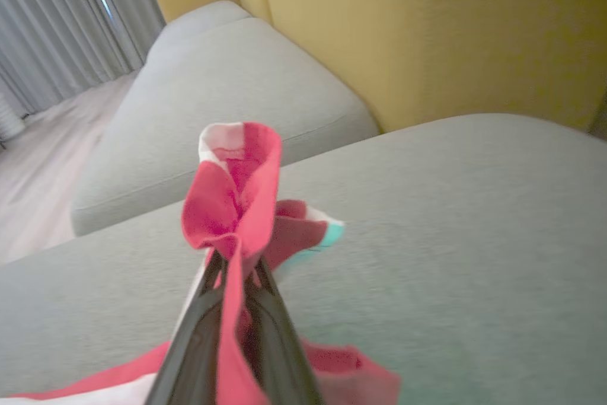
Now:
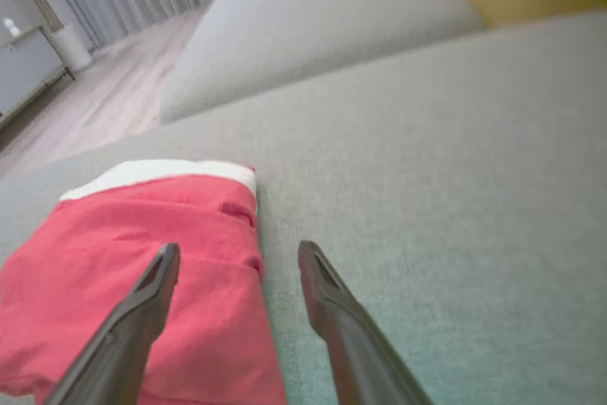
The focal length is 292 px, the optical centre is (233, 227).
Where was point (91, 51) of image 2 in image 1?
[24, 117]
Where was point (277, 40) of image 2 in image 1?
[184, 139]
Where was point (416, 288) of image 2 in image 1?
out of view
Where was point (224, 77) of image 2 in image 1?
[133, 179]
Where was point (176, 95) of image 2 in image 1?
[86, 197]
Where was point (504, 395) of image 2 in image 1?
out of view
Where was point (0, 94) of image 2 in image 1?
out of view
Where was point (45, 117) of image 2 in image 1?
out of view
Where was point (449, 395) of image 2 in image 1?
out of view
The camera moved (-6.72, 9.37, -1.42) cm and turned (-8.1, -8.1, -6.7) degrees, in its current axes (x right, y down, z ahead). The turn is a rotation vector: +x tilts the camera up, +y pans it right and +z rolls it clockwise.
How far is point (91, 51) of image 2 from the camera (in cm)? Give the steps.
In image 1: (24, 117)
Lens distortion: small
With the camera's turn undone = (24, 117) rotated by (8.1, 8.1, 6.7) degrees = (85, 57)
Disparity in x = 85 - 91 = -6 px, too small to triangulate
Depth ≈ 346.5 cm
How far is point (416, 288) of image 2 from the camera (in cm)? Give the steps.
In image 1: out of view, so can't triangulate
Depth ≈ 14.0 cm
